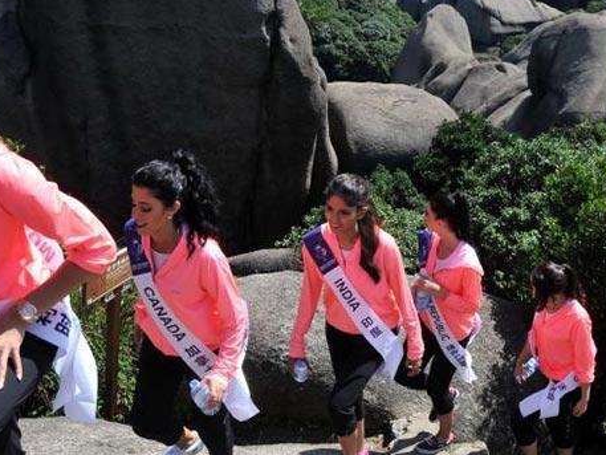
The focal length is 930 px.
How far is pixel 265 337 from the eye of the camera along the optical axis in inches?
324

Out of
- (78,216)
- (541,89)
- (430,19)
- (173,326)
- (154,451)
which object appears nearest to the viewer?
(78,216)

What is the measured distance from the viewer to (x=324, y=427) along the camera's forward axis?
8.10m

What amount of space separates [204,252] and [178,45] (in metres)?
10.4

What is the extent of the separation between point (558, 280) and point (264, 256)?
24.4ft

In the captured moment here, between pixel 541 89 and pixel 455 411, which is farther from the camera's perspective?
pixel 541 89

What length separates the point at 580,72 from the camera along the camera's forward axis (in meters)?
23.6

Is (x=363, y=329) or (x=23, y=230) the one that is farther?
(x=363, y=329)

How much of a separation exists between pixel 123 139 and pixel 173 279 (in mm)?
10738

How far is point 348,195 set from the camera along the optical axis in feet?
17.9

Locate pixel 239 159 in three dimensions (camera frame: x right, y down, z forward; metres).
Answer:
(-1.05, -1.13, 15.59)

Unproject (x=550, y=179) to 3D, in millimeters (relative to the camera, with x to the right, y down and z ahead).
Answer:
(2487, -476, 9189)

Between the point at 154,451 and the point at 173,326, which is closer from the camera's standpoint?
the point at 173,326

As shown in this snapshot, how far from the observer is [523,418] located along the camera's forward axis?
257 inches

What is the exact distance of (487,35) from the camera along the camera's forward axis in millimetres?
41989

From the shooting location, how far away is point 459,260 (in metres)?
6.36

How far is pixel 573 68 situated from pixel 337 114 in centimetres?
879

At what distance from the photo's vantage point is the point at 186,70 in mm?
14797

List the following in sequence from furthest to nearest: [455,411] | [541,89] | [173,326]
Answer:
[541,89] > [455,411] > [173,326]

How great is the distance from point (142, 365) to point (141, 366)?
0.01m

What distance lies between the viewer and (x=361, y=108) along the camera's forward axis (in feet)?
60.1

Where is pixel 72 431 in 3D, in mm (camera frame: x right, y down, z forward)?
(-1555, 1377, 6524)

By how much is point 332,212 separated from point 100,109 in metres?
10.4
